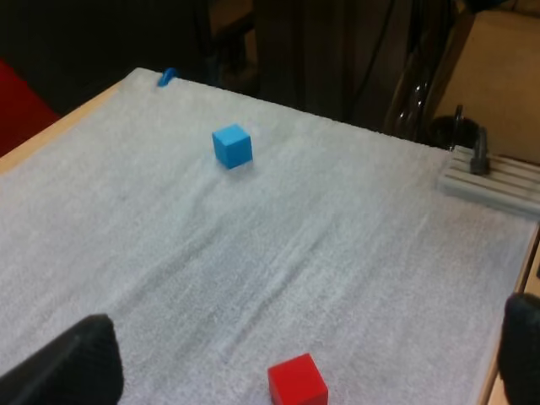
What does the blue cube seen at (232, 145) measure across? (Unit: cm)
About 4.6 centimetres across.

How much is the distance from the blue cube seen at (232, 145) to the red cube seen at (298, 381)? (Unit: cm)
~30.1 centimetres

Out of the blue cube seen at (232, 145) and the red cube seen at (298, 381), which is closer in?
the red cube

